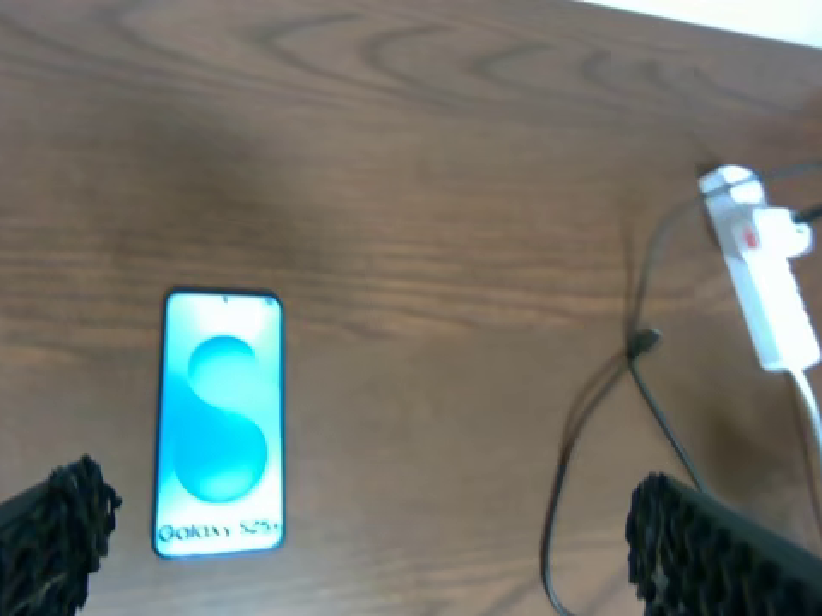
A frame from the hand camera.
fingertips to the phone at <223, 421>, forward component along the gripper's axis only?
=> 20.2 centimeters
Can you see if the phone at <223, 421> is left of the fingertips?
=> yes
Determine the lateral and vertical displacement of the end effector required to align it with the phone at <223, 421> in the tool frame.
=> left 8.8 centimeters; down 13.8 centimeters
